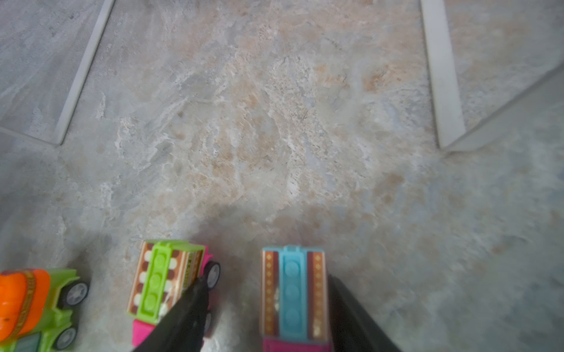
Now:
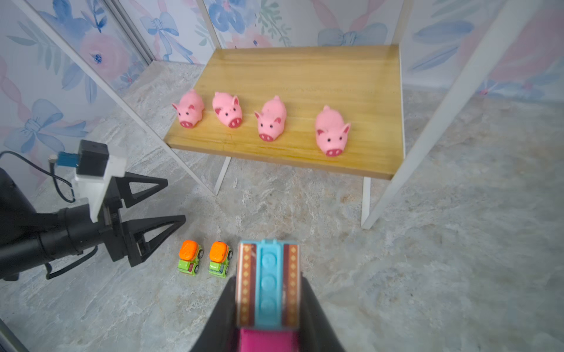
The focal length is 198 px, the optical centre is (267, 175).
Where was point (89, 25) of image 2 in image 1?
out of view
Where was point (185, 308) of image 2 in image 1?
out of view
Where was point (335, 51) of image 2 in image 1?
out of view
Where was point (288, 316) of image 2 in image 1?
moved
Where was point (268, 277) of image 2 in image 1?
moved
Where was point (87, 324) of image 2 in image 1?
out of view
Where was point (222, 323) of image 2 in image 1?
on the gripper
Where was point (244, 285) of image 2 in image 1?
moved
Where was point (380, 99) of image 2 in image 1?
out of view
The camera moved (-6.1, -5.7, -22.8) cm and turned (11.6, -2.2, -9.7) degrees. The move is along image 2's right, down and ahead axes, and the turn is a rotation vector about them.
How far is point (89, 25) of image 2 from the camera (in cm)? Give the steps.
Same point in image 1: out of view, so can't triangulate
Depth ≈ 57.9 cm
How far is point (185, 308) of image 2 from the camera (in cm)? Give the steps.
Same point in image 1: out of view, so can't triangulate
Depth ≈ 32.0 cm
